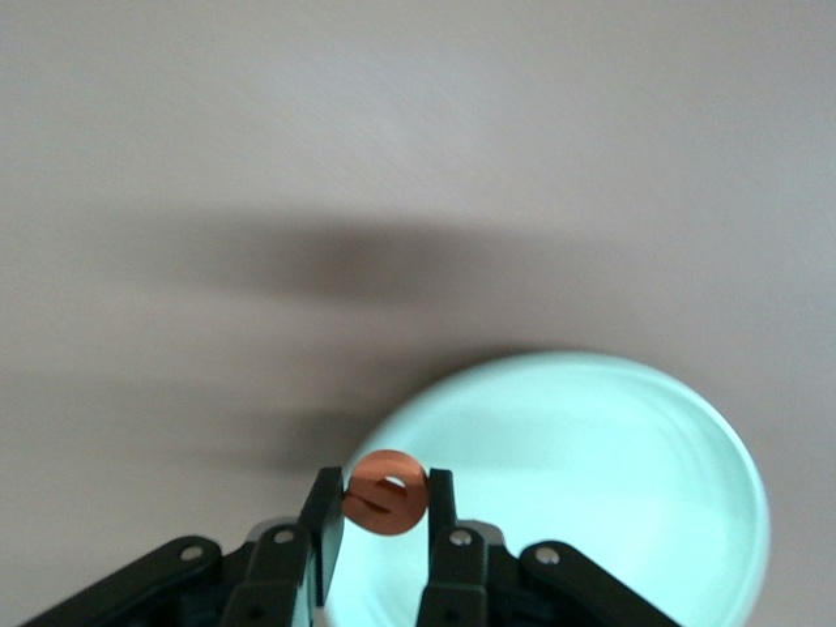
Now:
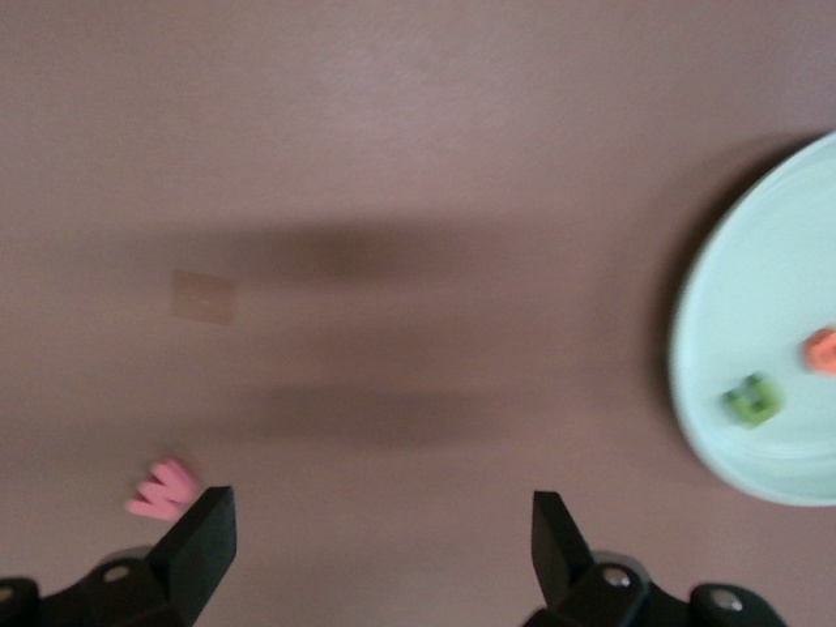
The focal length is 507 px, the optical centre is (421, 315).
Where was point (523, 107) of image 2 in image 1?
[183, 273]
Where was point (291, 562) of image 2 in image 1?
out of view
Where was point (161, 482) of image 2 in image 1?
out of view
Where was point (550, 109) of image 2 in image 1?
[214, 279]
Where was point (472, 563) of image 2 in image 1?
out of view
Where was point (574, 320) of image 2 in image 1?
[240, 499]
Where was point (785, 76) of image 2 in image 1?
[480, 284]
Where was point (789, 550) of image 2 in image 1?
out of view
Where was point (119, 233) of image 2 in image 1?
out of view
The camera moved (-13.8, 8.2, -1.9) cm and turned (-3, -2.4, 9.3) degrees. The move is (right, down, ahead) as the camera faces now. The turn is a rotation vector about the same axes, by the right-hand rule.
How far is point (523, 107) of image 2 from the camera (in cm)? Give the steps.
Match in image 1: (183, 273)
Lens distortion: small
Corrected for the turn = (183, 273) rotated by (3, 2.4, -9.3) degrees = (202, 284)
Disparity in x = 202 - 523 = -321 px
Pixels from centre = 202 - 421 = -219 px
Depth = (focal length × move right - pixels from centre × move ahead) / disparity = (507 × (-13.8) - (-219) × (-1.9)) / (-321) = (-6996.6 - 416.1) / (-321) = -7412.7 / (-321) = 23.1 cm
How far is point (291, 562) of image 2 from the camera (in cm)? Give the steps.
Match in image 1: out of view, so can't triangulate
Depth ≈ 29.0 cm
